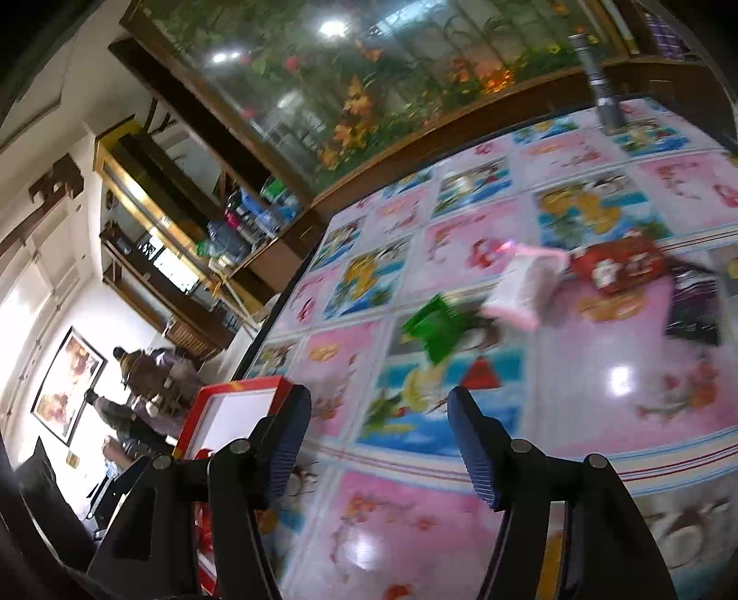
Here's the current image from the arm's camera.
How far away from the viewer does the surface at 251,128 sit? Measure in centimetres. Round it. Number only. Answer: 118
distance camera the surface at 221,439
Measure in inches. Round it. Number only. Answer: 13
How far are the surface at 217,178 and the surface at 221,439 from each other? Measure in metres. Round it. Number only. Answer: 5.06
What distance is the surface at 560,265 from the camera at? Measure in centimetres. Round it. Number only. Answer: 17
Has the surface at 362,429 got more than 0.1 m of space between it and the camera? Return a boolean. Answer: True
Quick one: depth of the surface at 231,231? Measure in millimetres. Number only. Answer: 1695
